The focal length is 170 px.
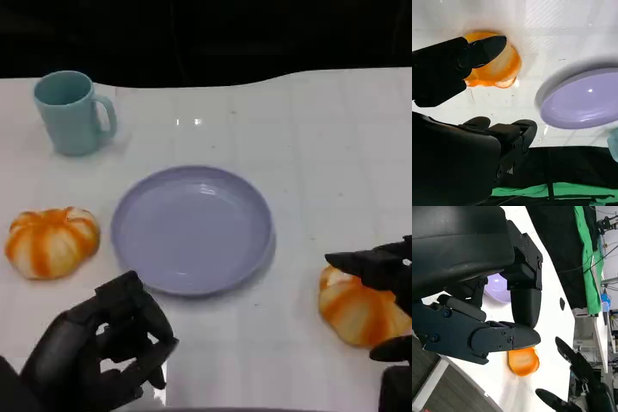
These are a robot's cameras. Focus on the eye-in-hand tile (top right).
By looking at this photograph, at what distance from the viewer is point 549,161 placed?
84.8 centimetres

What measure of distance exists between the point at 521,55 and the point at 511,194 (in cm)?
86.3

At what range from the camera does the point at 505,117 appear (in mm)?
397

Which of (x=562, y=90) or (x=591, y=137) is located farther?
(x=591, y=137)

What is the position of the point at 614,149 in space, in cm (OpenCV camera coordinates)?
(26.4, 12.4, 46.0)

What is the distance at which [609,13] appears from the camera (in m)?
0.209

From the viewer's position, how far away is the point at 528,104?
356 mm

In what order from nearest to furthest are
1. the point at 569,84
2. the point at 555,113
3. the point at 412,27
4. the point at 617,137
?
the point at 412,27, the point at 569,84, the point at 555,113, the point at 617,137

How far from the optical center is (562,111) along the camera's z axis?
0.378 m

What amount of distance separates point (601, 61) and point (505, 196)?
0.914m

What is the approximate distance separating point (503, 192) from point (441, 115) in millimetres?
676

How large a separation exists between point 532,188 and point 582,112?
589mm

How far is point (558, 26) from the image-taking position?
0.216 m

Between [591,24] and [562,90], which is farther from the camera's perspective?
[562,90]

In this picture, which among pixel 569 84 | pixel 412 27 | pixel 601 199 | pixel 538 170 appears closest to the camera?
pixel 412 27

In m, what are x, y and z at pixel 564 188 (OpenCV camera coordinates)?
(0.251, 0.439, 0.864)

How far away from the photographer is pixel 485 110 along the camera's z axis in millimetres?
365

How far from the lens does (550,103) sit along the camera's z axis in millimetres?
343

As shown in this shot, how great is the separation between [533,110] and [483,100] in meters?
0.112

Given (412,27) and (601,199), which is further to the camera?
(601,199)

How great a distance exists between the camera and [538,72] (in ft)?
0.919

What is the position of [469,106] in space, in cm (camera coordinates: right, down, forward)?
(-9.5, 0.7, 34.9)

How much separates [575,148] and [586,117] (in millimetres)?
549
